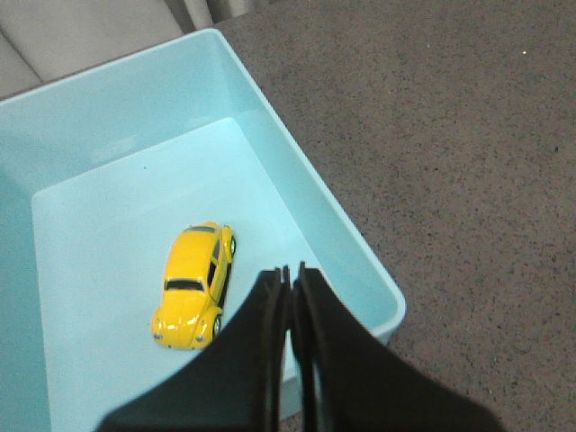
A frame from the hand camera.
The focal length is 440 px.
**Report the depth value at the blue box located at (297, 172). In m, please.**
Around 0.31 meters.

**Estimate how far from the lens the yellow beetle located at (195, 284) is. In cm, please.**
About 32 centimeters from the camera.

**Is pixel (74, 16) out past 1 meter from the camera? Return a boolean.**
false

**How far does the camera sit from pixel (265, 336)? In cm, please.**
That's 8 centimeters.

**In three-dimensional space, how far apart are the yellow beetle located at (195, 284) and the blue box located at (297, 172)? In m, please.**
Roughly 0.11 meters.

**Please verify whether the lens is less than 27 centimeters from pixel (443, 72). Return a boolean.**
false

